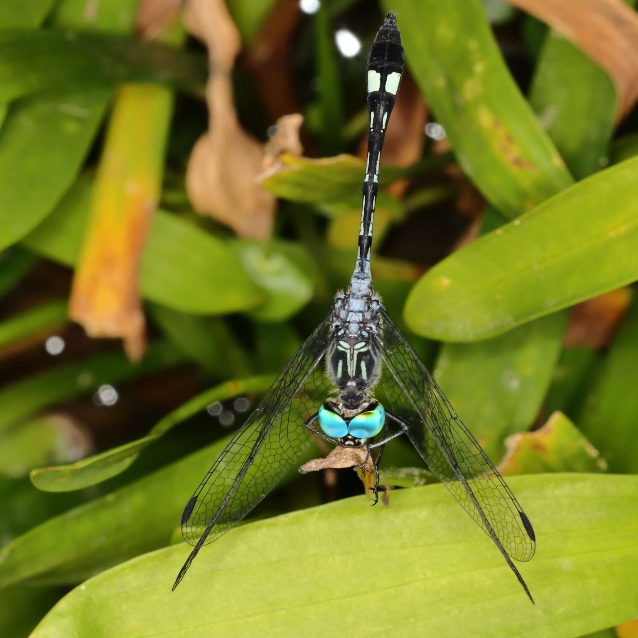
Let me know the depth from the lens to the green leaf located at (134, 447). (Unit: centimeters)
Looks like 7.4 cm.
